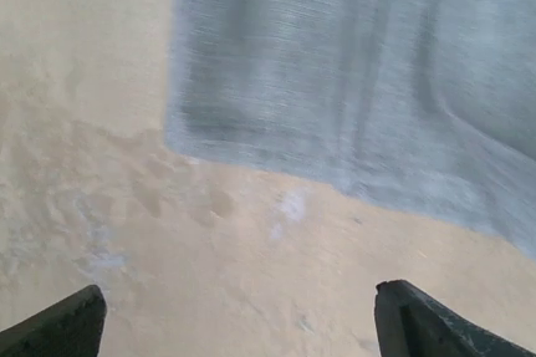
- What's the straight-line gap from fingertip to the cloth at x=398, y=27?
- 118 millimeters
